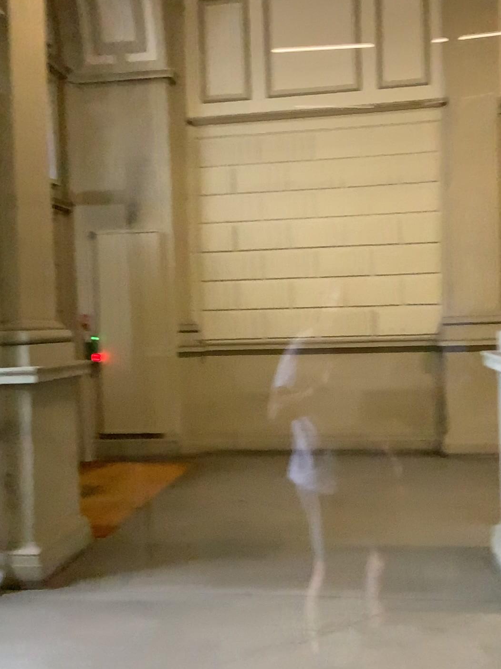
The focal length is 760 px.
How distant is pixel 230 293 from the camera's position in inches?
56.8

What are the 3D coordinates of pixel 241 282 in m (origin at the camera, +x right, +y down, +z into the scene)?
(-0.02, -0.10, 1.44)

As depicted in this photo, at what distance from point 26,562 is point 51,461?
2.00ft

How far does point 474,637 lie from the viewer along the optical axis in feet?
11.7

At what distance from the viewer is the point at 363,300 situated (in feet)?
4.66

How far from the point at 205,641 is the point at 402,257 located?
2.85m

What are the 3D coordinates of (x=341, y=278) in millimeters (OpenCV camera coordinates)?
(171, -104, 1424)

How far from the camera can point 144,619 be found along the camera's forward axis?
13.1 ft

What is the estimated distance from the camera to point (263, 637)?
12.2ft

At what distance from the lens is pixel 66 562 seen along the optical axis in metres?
4.83

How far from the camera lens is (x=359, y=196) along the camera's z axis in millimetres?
1427

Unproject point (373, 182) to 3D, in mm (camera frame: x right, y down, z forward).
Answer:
(232, -286, 1429)

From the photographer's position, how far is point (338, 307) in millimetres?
1425

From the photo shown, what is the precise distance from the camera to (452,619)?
3.74m
